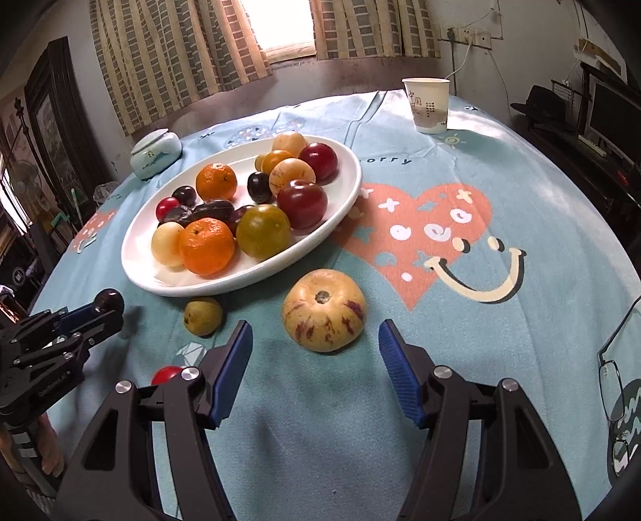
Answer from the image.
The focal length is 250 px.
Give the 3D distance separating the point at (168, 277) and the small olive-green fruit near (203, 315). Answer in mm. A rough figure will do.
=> About 75mm.
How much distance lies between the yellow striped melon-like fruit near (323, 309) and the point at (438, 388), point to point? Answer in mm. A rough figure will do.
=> Around 66mm.
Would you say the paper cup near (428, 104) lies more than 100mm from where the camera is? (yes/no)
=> yes
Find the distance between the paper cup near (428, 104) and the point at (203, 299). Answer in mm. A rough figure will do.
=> They're about 356mm apart.
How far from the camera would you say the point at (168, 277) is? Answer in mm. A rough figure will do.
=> 187mm, roughly.
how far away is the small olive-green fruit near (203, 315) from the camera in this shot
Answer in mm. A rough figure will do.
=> Maybe 143mm.
